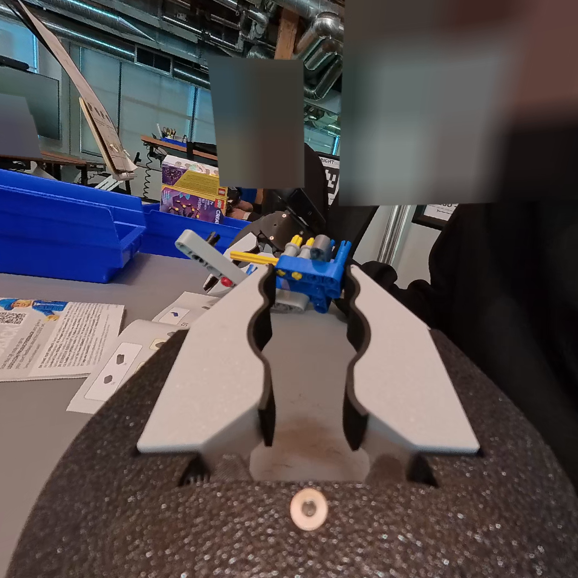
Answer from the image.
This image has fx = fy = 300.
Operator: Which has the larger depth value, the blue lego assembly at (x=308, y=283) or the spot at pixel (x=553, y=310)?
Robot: The spot at pixel (x=553, y=310).
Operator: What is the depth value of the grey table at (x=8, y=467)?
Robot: Roughly 6.6 in.
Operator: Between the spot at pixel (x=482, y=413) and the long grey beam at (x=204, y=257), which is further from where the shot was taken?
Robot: The long grey beam at (x=204, y=257).
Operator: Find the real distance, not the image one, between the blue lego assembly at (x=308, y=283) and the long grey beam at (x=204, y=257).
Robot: Roughly 1.9 in.
